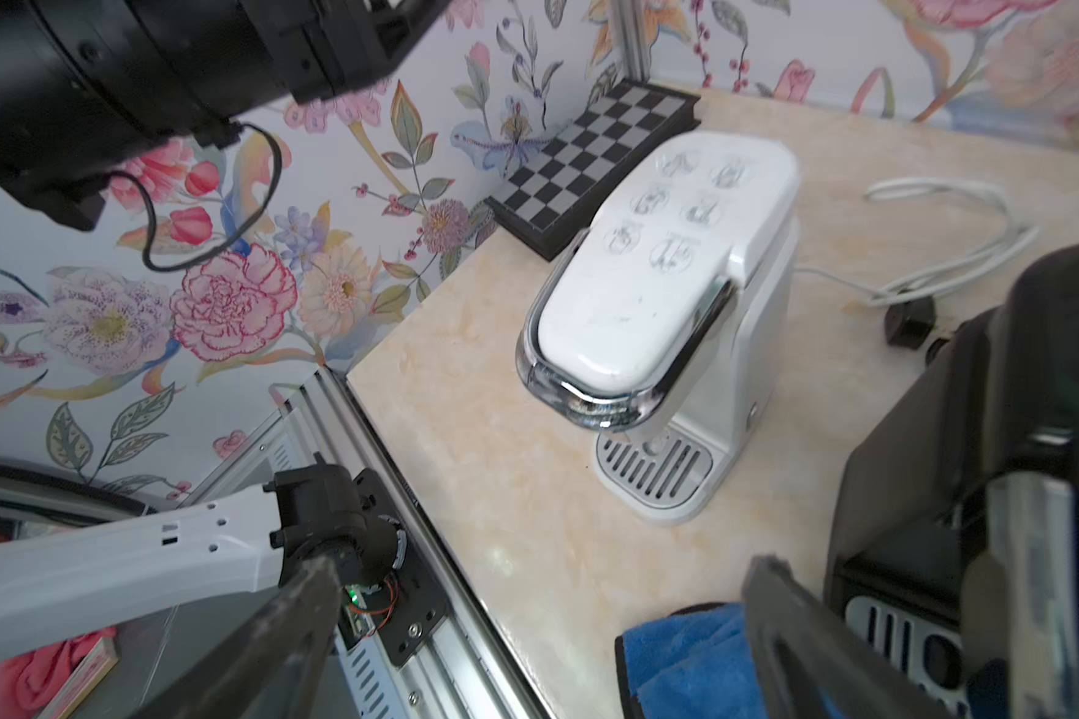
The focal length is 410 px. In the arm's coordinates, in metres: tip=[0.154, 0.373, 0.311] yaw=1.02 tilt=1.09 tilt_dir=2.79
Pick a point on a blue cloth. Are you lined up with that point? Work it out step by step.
Blue cloth: pixel (683, 669)
Going straight down, the gripper lands at: (670, 632)
Error right in the image: about 0.008 m
Error up in the image: about -0.021 m
Image right, in the arm's axes = (cos(yaw), sin(yaw)) = (cos(1.02), sin(1.02)) = (0.523, 0.852)
Image up, in the arm's axes = (-sin(yaw), cos(yaw)) = (-0.852, 0.523)
Move = error right * image right + error up * image up = 0.008 * (0.523, 0.852) + (-0.021) * (-0.852, 0.523) = (0.022, -0.004) m
Goal = tip + move = (0.154, 0.373) + (0.022, -0.004) = (0.176, 0.369) m
Distance to move = sqrt(0.022^2 + (-0.004)^2) = 0.022 m
Lined up (within 0.02 m)? 0.022 >= 0.02, so no
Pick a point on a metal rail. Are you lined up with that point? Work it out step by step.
Metal rail: pixel (411, 510)
Going straight down, the gripper lands at: (670, 632)
Error right in the image: about -0.270 m
Error up in the image: about 0.111 m
Image right, in the arm's axes = (cos(yaw), sin(yaw)) = (cos(1.02), sin(1.02)) = (0.523, 0.852)
Image up, in the arm's axes = (-sin(yaw), cos(yaw)) = (-0.852, 0.523)
Move = error right * image right + error up * image up = -0.270 * (0.523, 0.852) + 0.111 * (-0.852, 0.523) = (-0.236, -0.172) m
Goal = tip + move = (0.154, 0.373) + (-0.236, -0.172) = (-0.082, 0.201) m
Distance to move = sqrt((-0.236)^2 + (-0.172)^2) = 0.292 m
Lined up (within 0.02 m)? 0.292 >= 0.02, so no
